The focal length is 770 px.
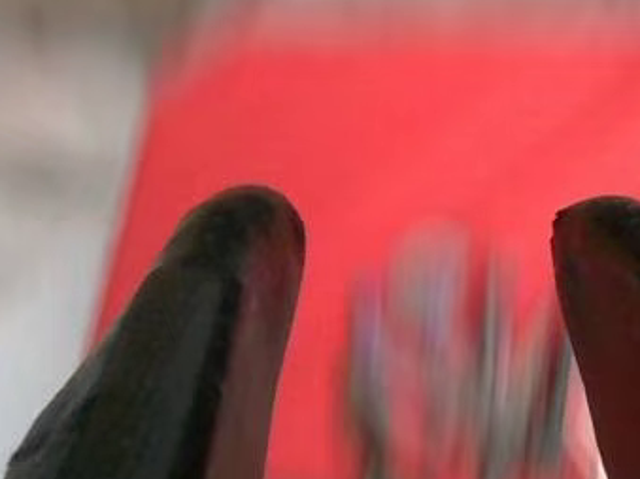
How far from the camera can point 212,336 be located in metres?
0.066

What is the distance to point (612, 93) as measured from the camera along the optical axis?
1.030 ft

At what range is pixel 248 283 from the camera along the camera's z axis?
7.4 centimetres

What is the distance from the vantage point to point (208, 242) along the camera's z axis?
78 millimetres

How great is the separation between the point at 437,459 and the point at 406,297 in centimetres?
6.0

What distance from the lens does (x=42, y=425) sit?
0.210 feet

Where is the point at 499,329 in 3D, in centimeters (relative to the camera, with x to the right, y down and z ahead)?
(6.6, 3.3, 28.0)

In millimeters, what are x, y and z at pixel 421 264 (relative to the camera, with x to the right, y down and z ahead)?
(39, 10, 297)

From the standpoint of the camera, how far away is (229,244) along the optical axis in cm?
7.8

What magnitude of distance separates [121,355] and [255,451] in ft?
0.062

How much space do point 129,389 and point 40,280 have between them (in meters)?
0.848

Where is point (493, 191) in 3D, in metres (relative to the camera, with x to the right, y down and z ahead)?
(0.070, -0.020, 0.305)

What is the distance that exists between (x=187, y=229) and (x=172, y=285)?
1.2cm

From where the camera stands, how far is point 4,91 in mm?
955

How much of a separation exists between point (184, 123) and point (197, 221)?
10.85 inches

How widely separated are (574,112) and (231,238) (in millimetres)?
267

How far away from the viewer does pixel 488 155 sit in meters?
0.312

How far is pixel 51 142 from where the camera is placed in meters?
0.914
